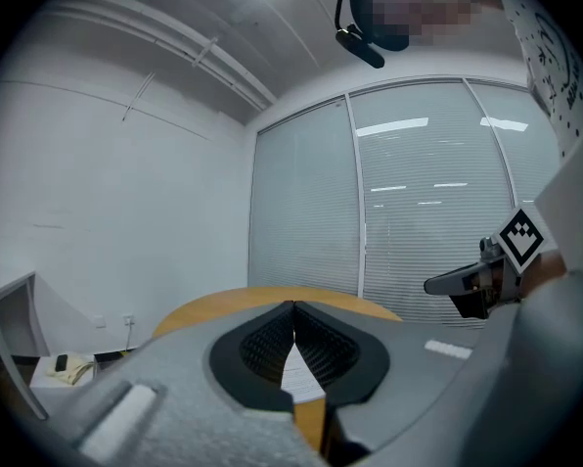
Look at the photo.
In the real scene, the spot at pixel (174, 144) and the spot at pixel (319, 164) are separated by 142.0 centimeters, point to point.
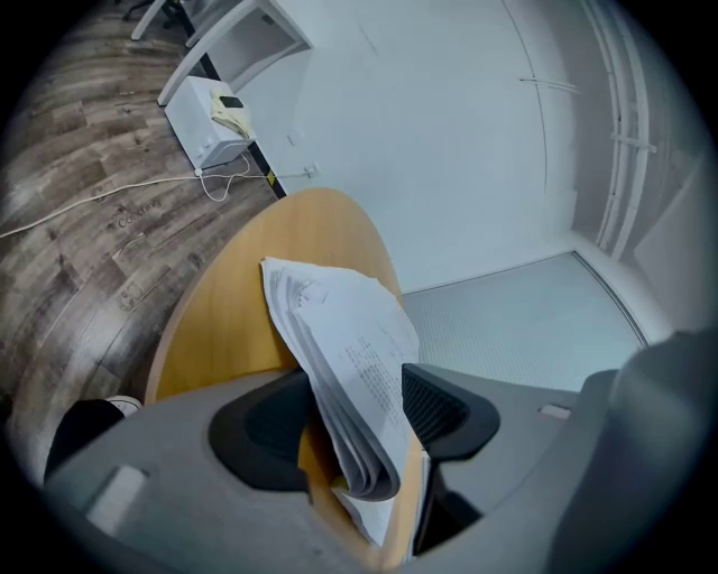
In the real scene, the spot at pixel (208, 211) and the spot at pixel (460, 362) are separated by 164.5 centimeters, point to point.
